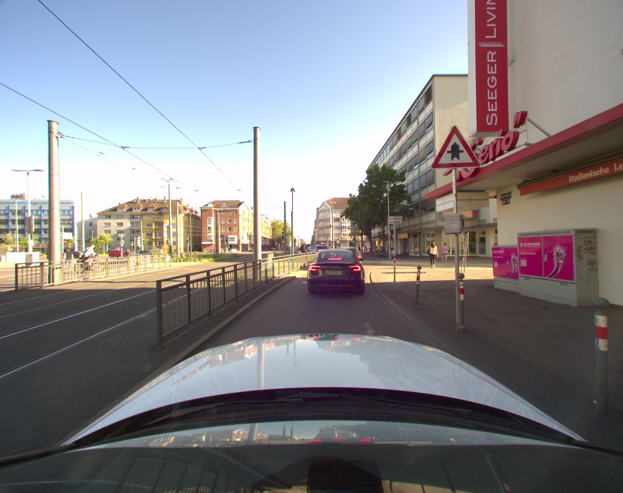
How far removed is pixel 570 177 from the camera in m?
5.36

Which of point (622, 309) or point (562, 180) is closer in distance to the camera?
point (622, 309)

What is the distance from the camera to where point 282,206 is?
26.4 metres

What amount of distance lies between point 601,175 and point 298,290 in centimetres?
787

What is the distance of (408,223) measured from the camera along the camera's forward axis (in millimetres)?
33032

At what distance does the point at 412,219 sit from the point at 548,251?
1073 inches

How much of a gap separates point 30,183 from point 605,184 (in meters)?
36.7

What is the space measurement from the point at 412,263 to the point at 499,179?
12.7 metres

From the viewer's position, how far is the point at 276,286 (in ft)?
27.1

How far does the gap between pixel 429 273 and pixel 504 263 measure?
4.99 metres

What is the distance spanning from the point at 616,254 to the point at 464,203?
3768 millimetres

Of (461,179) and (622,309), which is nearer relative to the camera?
(622,309)

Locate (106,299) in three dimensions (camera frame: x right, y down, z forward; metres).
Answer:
(-5.87, 1.50, 6.54)

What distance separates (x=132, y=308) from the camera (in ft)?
18.5

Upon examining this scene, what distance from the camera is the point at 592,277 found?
5.21 meters

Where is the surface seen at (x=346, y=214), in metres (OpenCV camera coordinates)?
(5.06, -4.99, 38.08)

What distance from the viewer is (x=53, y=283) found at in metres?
8.87

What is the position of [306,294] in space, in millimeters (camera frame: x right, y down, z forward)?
(-290, 1491, 7202)

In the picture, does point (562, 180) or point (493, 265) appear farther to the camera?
point (493, 265)

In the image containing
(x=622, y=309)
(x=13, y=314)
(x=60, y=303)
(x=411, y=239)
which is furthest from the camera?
(x=411, y=239)

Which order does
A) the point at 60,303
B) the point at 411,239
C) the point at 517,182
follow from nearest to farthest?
the point at 60,303, the point at 517,182, the point at 411,239

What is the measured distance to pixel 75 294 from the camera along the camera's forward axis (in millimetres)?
7644

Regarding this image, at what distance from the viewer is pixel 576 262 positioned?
17.1ft
